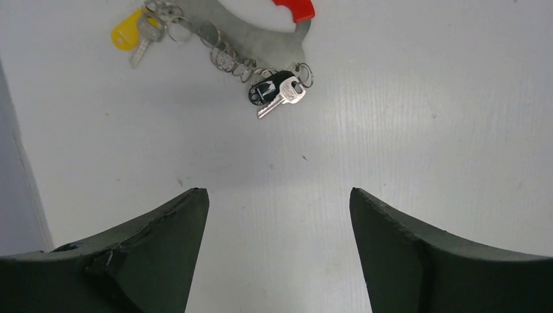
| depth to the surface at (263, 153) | 29 centimetres |
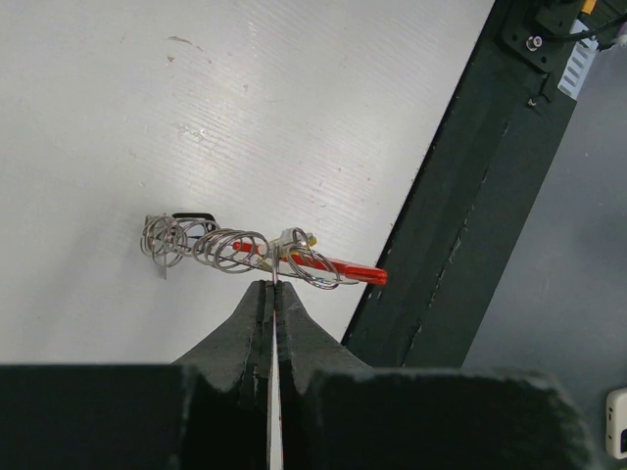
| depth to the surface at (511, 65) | 43 centimetres |
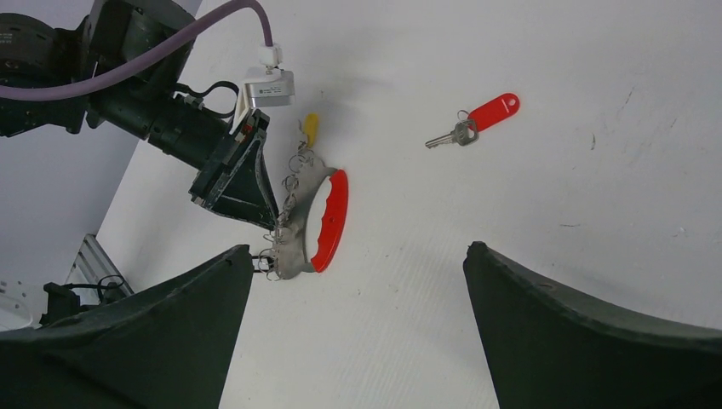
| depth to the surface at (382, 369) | 34 centimetres |
